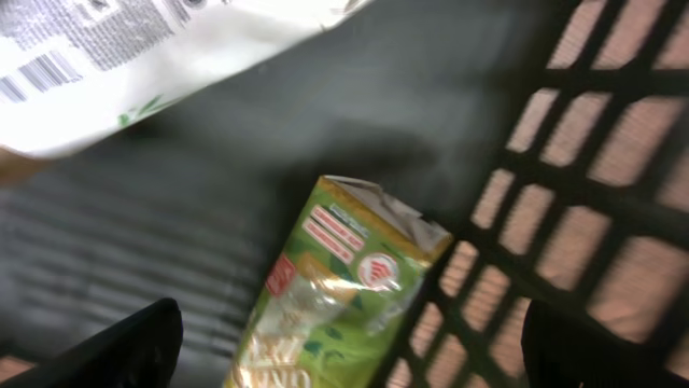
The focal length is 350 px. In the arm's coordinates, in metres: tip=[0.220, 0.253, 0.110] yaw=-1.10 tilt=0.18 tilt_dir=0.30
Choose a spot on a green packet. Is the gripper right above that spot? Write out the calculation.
Green packet: at (362, 251)
Spot straight below the gripper: (339, 235)
Offset right in the picture ≈ 0.009 m
Offset up in the picture ≈ -0.006 m
Picture right, in the arm's axes = (cos(yaw), sin(yaw)) = (cos(-1.10), sin(-1.10)) = (0.454, -0.891)
Picture up, in the arm's axes = (-sin(yaw), cos(yaw)) = (0.891, 0.454)
Move = offset right * picture right + offset up * picture up = 0.009 * (0.454, -0.891) + (-0.006) * (0.891, 0.454) = (-0.001, -0.011) m
Target = tip + move = (0.220, 0.253) + (-0.001, -0.011) = (0.219, 0.242) m
Distance to move = sqrt((-0.001)^2 + (-0.011)^2) = 0.011 m
Lined up (within 0.02 m)? 0.011 < 0.02, so yes
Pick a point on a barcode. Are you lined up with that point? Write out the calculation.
Barcode: at (48, 71)
Spot straight below the gripper: (339, 235)
Offset right in the picture ≈ -0.104 m
Offset up in the picture ≈ 0.066 m
Picture right, in the arm's axes = (cos(yaw), sin(yaw)) = (cos(-1.10), sin(-1.10)) = (0.454, -0.891)
Picture up, in the arm's axes = (-sin(yaw), cos(yaw)) = (0.891, 0.454)
Move = offset right * picture right + offset up * picture up = -0.104 * (0.454, -0.891) + 0.066 * (0.891, 0.454) = (0.012, 0.123) m
Target = tip + move = (0.220, 0.253) + (0.012, 0.123) = (0.232, 0.376) m
Distance to move = sqrt(0.012^2 + 0.123^2) = 0.124 m
Lined up (within 0.02 m)? 0.124 >= 0.02, so no
